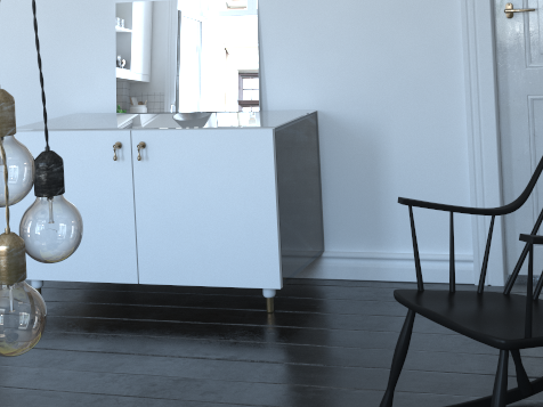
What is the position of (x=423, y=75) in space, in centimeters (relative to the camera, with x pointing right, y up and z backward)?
(64, 52, -417)

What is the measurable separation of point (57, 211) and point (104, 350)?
2661 mm

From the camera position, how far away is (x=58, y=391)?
3.48m

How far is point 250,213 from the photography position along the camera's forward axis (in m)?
3.95

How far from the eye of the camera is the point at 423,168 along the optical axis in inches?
167

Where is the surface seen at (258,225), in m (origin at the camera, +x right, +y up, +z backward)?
(-0.05, -0.08, -3.95)

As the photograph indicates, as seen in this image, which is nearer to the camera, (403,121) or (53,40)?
(403,121)

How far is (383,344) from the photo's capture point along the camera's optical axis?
366cm

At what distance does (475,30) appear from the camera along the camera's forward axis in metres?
4.02

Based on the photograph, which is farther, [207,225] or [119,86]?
[119,86]

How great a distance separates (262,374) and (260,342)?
302mm

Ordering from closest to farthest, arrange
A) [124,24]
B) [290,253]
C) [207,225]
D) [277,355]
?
[277,355], [207,225], [124,24], [290,253]

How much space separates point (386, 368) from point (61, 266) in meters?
1.53

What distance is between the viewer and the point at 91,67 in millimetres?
4706

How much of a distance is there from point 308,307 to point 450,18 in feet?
4.24

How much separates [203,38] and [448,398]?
2.01 m

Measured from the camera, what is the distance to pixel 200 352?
3724 millimetres

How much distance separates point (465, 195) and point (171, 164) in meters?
1.22

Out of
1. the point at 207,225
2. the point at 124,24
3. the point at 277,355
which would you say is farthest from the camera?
the point at 124,24

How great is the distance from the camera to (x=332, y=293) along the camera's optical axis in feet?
14.1

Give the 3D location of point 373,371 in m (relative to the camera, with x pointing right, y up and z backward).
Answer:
(0.34, -0.53, -3.43)

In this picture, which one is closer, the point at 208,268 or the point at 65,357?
the point at 65,357

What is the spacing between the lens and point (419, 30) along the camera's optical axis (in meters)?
4.13
